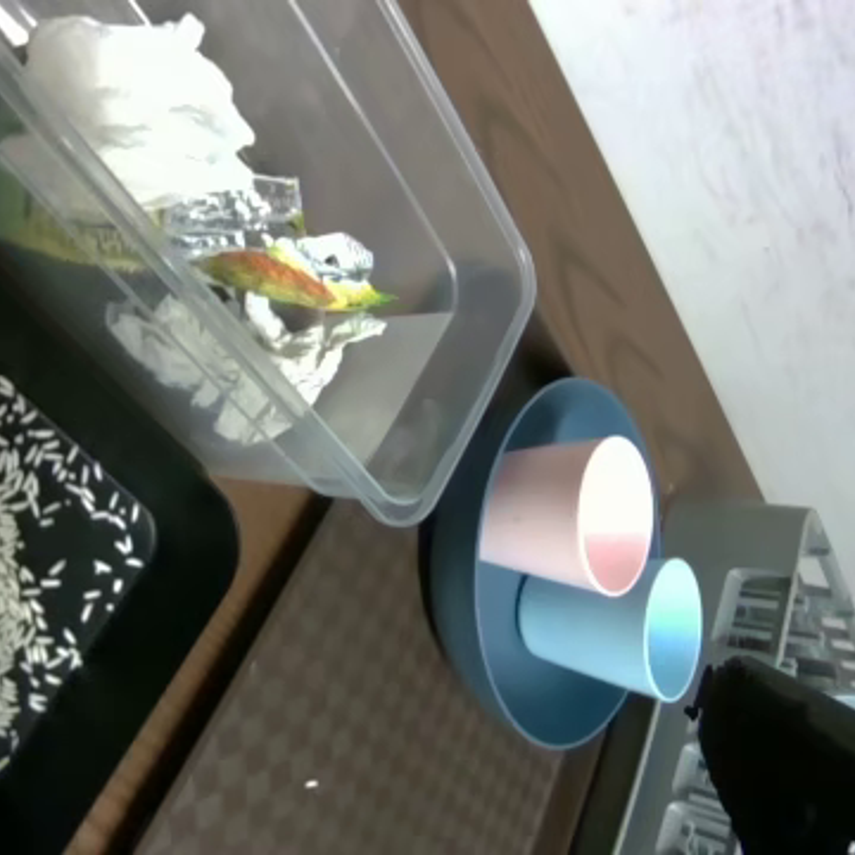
Q: Does the part of the blue plate located at column 556, row 704 fall inside the left half of the frame? Format: JSON
A: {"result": "no"}
Q: If the gripper is at the image centre, which way, right or left, must it move in the image to reach the light blue cup located at column 625, row 640? Format: JSON
A: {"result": "right"}
Q: Looking through the wrist camera, on which side of the gripper would you not find the light blue cup located at column 625, row 640: right or left? Format: JSON
A: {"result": "left"}
